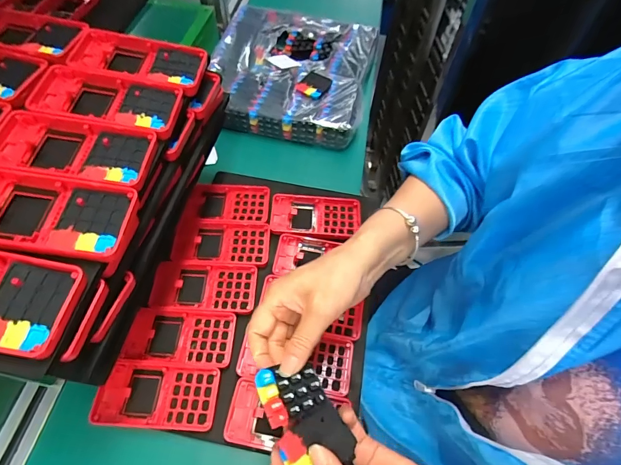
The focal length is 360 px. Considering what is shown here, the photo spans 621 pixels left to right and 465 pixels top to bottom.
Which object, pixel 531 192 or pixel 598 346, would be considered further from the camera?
pixel 531 192

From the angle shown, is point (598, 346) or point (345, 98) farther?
point (345, 98)

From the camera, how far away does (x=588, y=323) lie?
22.4 cm

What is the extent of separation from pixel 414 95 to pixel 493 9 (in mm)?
340

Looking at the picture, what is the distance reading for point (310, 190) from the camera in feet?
1.80

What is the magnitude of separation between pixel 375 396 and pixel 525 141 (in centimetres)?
35.6

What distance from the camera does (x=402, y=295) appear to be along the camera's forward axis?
57.9 cm

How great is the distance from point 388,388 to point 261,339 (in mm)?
250

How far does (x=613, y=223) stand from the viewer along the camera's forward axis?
0.804ft

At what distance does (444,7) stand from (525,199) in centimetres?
69.2

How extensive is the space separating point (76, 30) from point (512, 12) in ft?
2.47

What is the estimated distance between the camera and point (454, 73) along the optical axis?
79.8 centimetres

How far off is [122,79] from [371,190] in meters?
1.17

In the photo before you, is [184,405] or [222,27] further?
[222,27]

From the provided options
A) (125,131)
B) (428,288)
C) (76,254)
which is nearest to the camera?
(76,254)

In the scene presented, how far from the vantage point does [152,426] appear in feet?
1.16

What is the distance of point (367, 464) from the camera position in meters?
0.32

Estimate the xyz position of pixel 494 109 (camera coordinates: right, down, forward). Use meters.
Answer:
(0.193, -0.129, 0.392)

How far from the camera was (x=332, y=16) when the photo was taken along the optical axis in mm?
1492

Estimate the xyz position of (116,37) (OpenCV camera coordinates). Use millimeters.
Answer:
(-201, -202, 377)

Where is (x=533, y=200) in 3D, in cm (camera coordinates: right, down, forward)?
(17.7, -2.5, 29.5)

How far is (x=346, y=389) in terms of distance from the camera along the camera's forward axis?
38.6 cm

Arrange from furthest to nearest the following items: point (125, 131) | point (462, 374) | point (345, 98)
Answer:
point (345, 98) → point (462, 374) → point (125, 131)
